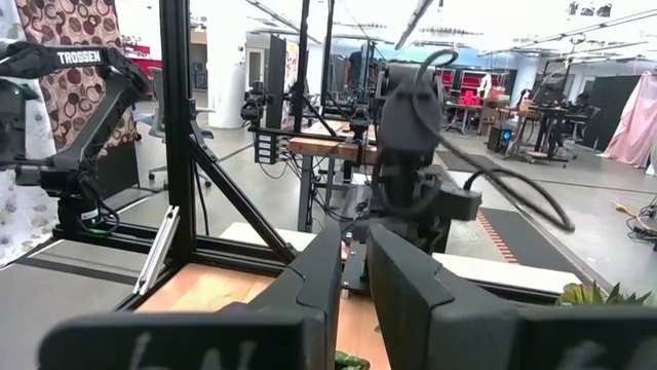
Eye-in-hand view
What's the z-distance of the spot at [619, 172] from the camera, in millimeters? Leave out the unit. 5319
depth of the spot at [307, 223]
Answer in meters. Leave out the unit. 1.947
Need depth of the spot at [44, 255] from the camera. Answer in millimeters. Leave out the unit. 1938
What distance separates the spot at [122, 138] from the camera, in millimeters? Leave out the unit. 2856
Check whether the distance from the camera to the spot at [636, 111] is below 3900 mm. nope
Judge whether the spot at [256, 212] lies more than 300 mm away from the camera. yep
